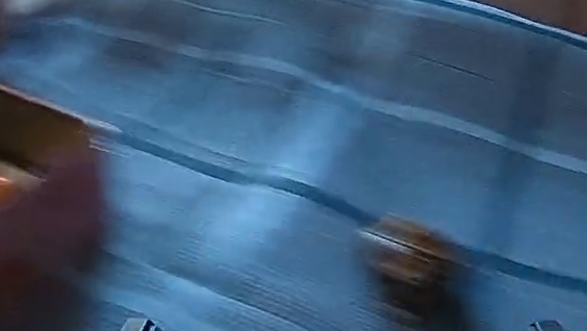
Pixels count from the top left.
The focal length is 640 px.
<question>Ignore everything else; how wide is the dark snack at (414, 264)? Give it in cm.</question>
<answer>about 4.3cm</answer>
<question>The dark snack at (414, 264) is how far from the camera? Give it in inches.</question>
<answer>about 9.7in</answer>
